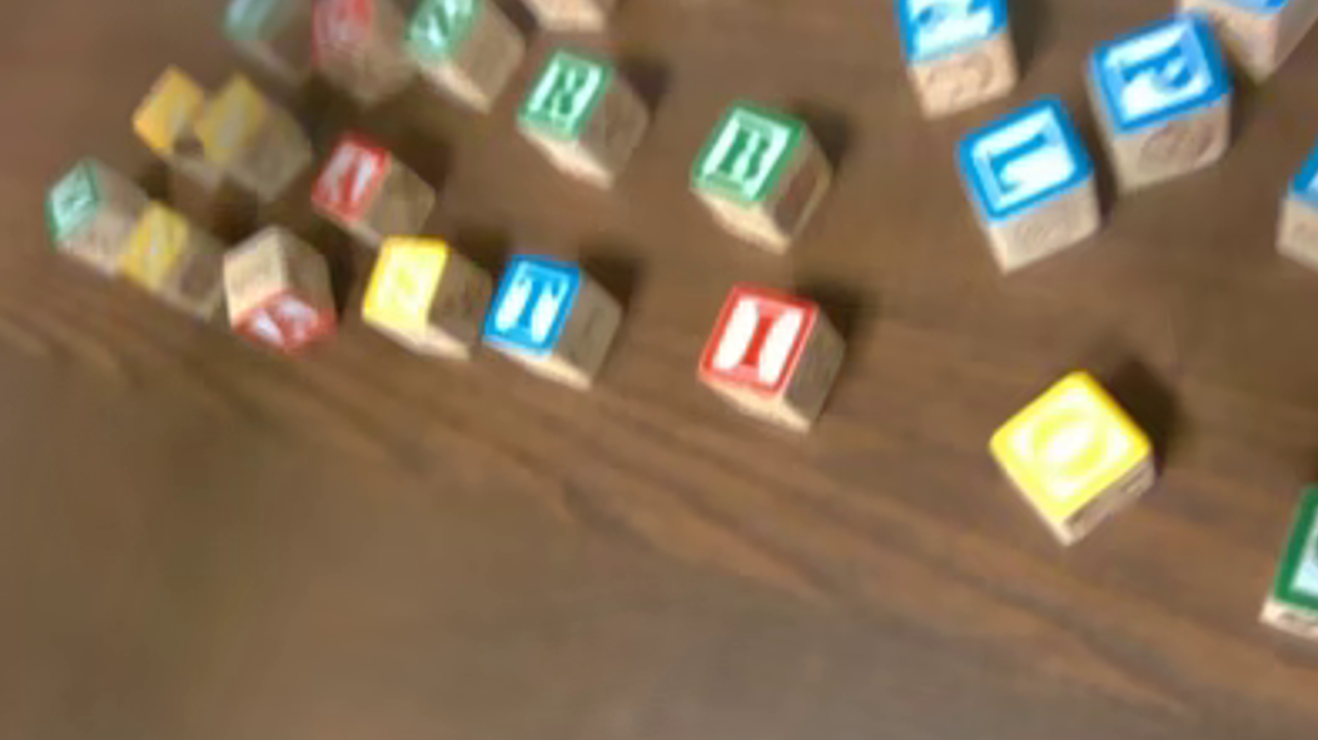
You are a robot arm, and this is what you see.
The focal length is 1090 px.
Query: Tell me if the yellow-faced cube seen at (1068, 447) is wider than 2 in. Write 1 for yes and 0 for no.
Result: 0
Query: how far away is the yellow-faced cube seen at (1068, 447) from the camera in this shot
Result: 28 cm
